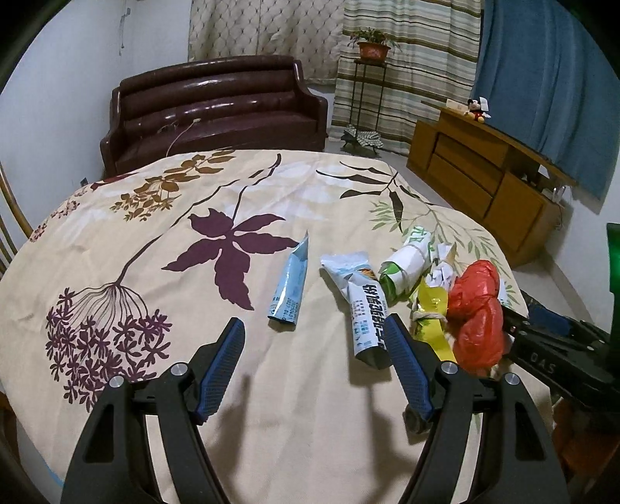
> What depth would a depth sensor at the camera report for the white-and-blue snack packet near x=364, y=306, in centimetres?
14.7 centimetres.
> Is the plant stand near x=372, y=63 in front of the red plastic bag near x=475, y=314, as seen from the camera?
No.
> The yellow wrapper near x=432, y=314 and the green-and-white paper roll near x=407, y=264: which one is nearer to the camera?
The yellow wrapper.
